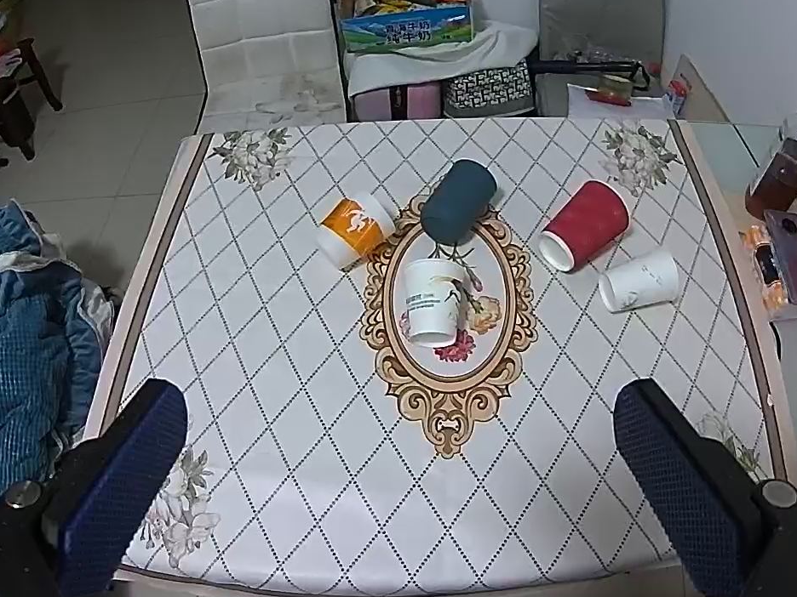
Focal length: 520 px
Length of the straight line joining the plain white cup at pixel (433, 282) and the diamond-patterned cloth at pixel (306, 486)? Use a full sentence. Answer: Measured in 3D, the distance from the plain white cup at pixel (433, 282) to the diamond-patterned cloth at pixel (306, 486) is 27.1 centimeters.
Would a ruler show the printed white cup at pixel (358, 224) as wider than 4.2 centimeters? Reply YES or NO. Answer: YES.
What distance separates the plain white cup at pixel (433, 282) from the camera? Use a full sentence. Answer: In this image, the depth of the plain white cup at pixel (433, 282) is roughly 59.5 centimeters.
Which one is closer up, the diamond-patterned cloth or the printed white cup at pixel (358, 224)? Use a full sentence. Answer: Between the diamond-patterned cloth and the printed white cup at pixel (358, 224), the one closer to the camera is the diamond-patterned cloth.
